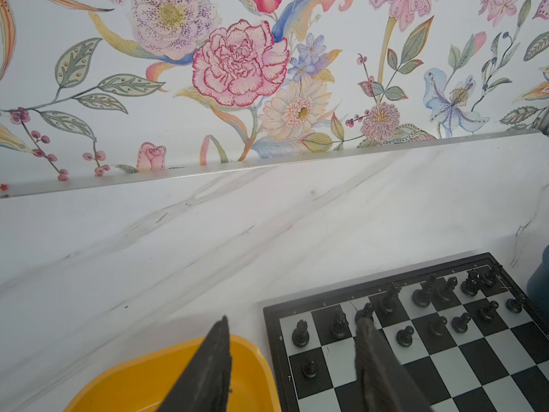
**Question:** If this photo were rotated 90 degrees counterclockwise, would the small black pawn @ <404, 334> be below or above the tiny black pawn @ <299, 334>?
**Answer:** above

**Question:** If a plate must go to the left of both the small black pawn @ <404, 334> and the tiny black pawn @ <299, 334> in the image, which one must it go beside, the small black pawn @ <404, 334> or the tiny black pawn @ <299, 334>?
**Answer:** the tiny black pawn

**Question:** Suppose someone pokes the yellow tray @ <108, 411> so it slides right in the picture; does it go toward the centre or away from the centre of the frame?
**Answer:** toward the centre

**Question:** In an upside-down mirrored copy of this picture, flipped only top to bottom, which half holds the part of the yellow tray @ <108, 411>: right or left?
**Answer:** left

